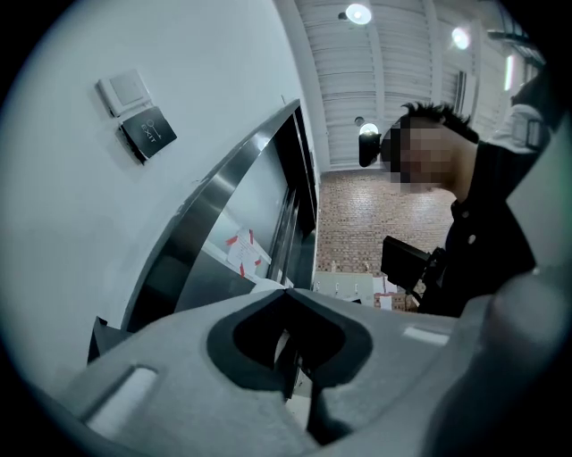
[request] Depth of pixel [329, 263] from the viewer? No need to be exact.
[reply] Close to 2534 millimetres.
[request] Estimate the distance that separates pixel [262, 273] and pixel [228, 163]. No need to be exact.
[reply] Somewhere around 836 millimetres.
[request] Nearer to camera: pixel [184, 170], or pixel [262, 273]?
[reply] The nearer one is pixel [184, 170].
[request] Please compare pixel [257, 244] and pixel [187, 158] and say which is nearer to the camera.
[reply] That's pixel [187, 158].
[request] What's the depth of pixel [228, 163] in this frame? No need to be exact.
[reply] Depth: 332 millimetres.
